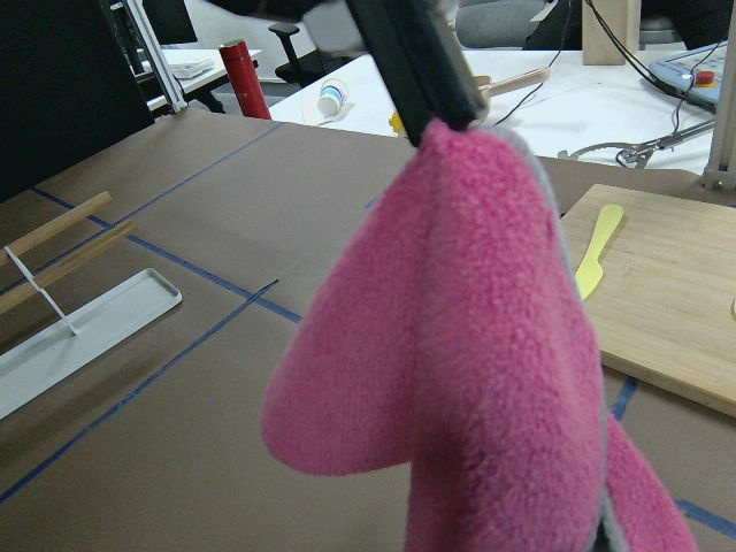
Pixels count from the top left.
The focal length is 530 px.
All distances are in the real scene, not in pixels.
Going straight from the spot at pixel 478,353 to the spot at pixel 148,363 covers 21.6 inches.
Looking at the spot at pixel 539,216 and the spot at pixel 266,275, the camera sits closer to the spot at pixel 539,216.
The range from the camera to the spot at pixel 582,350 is 4.4 inches.
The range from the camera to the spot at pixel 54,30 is 43.7 inches.
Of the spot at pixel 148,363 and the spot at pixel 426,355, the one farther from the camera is the spot at pixel 148,363.
